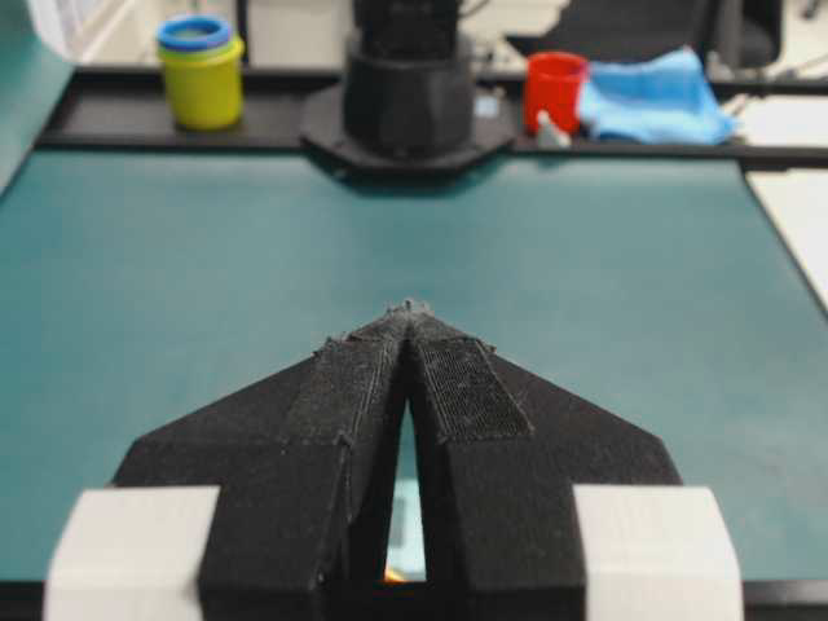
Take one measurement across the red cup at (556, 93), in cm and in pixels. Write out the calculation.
Physical span ~ 5.6 cm
Edge pixels: (524, 92), (578, 94)
Span in the image = sqrt((578 - 524)**2 + (94 - 92)**2) = 54 px
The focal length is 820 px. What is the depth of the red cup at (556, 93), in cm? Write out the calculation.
Depth = focal length * physical span / span in the image = 820 * 5.6 / 54 = 85.0 cm
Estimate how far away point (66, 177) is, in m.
0.828
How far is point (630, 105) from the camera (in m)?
0.905
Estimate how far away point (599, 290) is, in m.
0.659
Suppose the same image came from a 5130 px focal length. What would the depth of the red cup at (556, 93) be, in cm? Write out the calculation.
Depth = focal length * physical span / span in the image = 5130 * 5.6 / 54 = 532.0 cm
